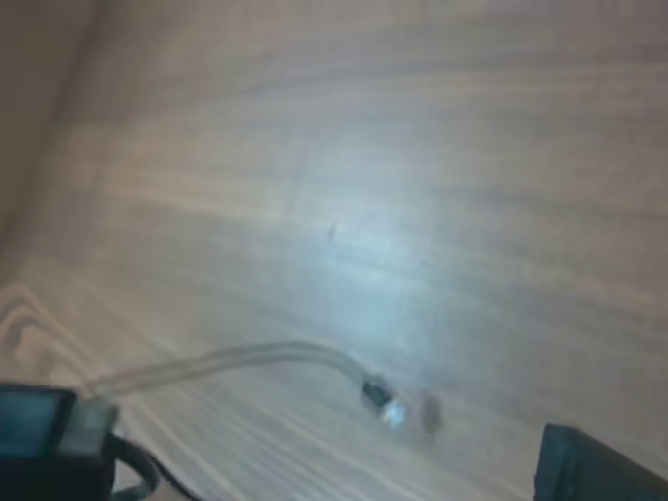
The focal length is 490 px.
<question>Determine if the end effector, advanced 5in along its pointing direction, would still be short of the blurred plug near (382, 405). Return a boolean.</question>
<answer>true</answer>
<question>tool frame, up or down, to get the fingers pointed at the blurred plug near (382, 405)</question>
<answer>down</answer>
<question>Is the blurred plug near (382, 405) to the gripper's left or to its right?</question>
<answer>right</answer>
